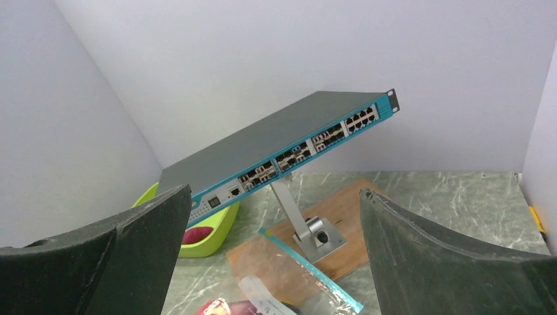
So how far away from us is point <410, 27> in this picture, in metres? 0.597
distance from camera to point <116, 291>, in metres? 0.084
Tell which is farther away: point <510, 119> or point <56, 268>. point <510, 119>
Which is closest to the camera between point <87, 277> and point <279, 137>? point <87, 277>
